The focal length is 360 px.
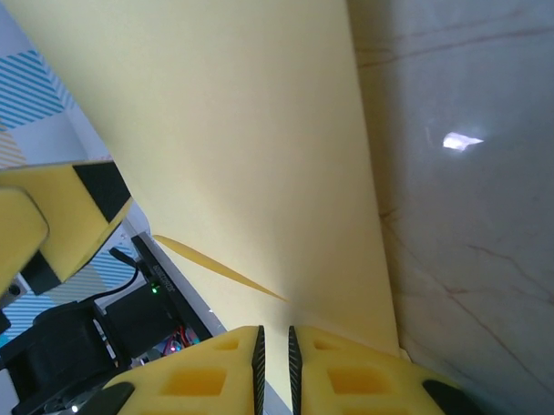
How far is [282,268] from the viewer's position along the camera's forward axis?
0.08 metres

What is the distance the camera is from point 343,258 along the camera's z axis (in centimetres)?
6.4

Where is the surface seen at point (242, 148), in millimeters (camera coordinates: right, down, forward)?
(-6, -11, 67)

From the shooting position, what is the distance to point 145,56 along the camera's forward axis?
0.07 metres

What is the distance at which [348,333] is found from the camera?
7.9cm

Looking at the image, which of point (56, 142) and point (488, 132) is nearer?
point (488, 132)

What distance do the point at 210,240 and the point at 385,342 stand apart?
56mm

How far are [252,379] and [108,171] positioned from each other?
11.7 centimetres

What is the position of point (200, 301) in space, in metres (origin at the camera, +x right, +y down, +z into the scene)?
(-0.064, 0.078, 0.295)

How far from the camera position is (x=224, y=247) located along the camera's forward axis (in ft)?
0.33

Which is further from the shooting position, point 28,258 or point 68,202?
point 68,202

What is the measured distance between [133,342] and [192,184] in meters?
0.32

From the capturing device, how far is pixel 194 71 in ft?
0.21

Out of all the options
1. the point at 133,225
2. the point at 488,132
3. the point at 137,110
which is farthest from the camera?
the point at 133,225

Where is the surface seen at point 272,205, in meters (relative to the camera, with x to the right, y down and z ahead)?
(-0.001, 0.000, 0.070)

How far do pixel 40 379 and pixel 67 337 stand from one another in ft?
0.12

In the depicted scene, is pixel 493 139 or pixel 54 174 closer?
pixel 493 139

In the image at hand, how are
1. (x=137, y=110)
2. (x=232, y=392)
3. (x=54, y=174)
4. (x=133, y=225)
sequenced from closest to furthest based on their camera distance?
(x=232, y=392), (x=137, y=110), (x=54, y=174), (x=133, y=225)

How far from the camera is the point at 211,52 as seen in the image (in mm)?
59

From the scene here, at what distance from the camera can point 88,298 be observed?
1.197 feet

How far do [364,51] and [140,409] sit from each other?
0.205 feet

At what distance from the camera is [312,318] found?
3.43 inches

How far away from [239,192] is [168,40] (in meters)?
0.03
